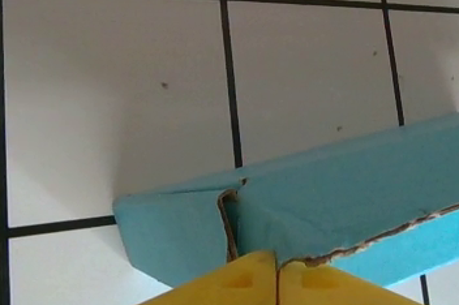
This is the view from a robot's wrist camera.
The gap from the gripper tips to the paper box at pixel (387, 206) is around 3 cm.
